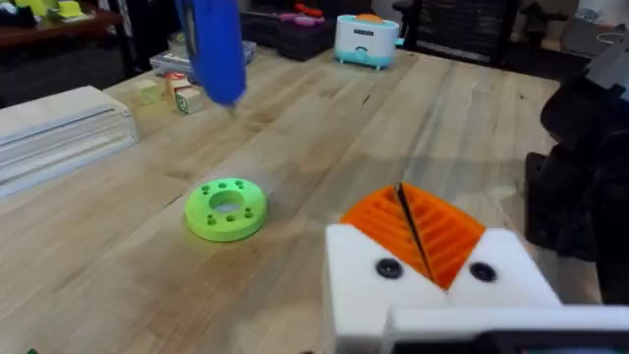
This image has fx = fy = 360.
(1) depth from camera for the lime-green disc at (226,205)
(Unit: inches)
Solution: The distance between the lens and the lime-green disc at (226,205) is 16.2 in.
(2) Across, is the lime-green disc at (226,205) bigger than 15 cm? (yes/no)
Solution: No
